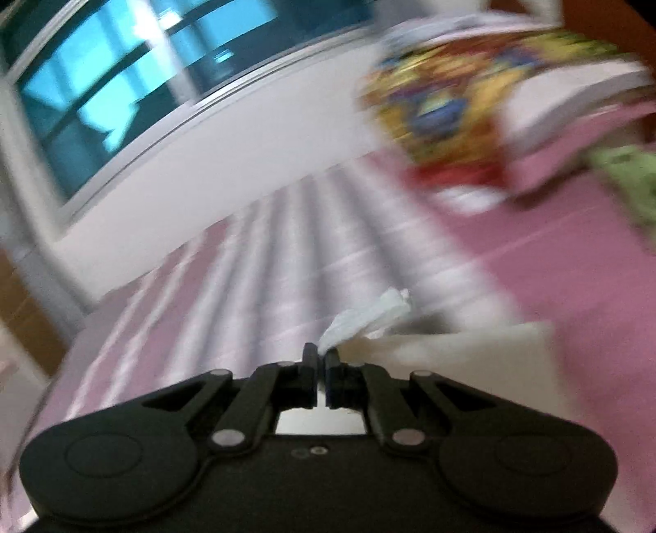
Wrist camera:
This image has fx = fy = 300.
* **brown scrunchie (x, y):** no brown scrunchie in view
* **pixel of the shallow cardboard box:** not visible
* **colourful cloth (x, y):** (443, 107)
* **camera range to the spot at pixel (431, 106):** 0.394 m
